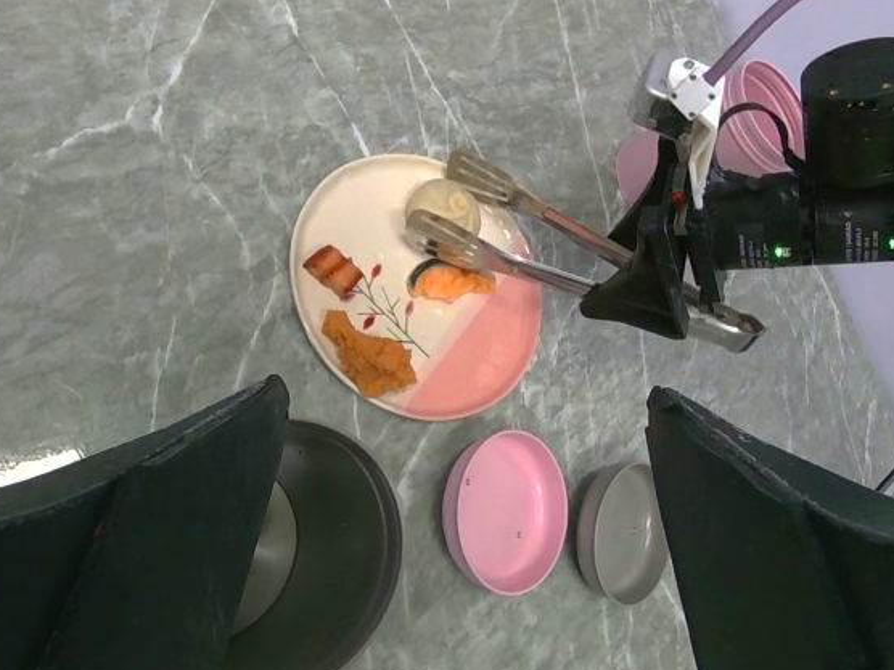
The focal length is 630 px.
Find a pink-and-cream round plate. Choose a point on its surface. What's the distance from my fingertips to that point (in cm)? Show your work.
Where the fingertips would meet: pixel (464, 398), depth ≈ 14.9 cm
Pink-and-cream round plate: pixel (471, 344), depth ≈ 48.8 cm
Ahead = object depth − fingertip depth = 48.8 − 14.9 = 33.9 cm
Right of the fingertips ≈ -0.8 cm
Down from the fingertips ≈ -0.2 cm
Straight-line distance = √(ahead² + right² + down²) = √(33.9² + (-0.8)² + (-0.2)²) = 33.9 cm
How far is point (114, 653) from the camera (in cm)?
8.3
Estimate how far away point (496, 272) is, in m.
0.518
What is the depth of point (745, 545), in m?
0.091
